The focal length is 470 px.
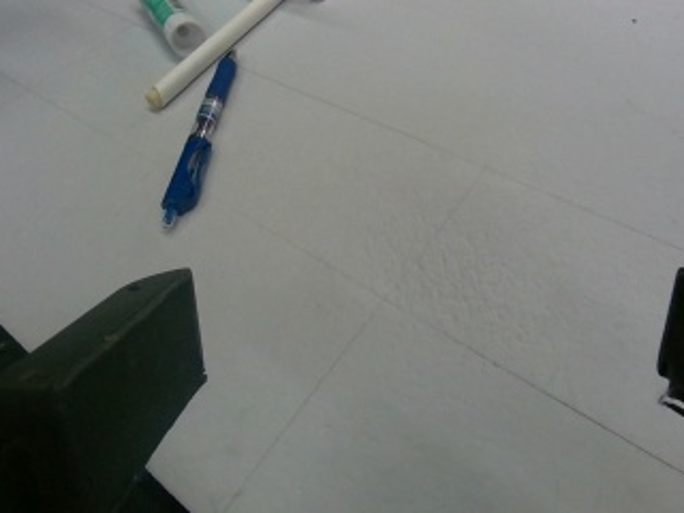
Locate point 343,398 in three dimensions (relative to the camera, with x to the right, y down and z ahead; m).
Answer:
(0.001, 0.057, 0.188)

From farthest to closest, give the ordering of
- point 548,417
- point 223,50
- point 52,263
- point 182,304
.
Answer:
point 223,50, point 52,263, point 548,417, point 182,304

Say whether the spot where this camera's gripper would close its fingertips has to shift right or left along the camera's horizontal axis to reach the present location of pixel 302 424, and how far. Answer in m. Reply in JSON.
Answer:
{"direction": "left", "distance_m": 0.035}

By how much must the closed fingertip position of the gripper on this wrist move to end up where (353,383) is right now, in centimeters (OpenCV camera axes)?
(-1.4, 4.6, 7.9)

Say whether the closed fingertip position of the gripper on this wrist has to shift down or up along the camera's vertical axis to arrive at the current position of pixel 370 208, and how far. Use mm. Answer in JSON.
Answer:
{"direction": "up", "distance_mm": 31}

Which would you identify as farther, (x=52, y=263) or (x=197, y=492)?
(x=52, y=263)

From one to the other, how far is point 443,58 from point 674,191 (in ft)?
0.523

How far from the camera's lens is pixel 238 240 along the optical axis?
24.0cm

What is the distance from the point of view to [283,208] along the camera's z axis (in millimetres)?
247

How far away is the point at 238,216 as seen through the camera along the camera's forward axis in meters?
0.249

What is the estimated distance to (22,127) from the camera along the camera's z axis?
0.319 metres

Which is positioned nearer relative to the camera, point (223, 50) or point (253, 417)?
point (253, 417)

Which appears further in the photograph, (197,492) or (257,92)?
(257,92)

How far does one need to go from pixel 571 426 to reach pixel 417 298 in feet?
0.260

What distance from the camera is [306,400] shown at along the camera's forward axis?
0.190 metres

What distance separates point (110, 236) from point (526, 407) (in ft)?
0.724

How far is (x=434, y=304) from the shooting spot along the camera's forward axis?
20.3 cm

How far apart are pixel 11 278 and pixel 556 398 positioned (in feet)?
0.869

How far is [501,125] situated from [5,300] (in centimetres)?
27.3

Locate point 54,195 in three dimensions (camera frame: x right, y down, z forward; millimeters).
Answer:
(-163, -35, 280)

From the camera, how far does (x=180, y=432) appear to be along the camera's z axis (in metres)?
0.192

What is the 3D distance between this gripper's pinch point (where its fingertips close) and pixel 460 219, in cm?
12.3

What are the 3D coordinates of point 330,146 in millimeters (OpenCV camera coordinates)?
(-6, -63, 267)

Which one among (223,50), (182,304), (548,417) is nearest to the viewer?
(182,304)

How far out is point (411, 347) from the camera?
0.194m

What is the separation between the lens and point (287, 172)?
261 mm
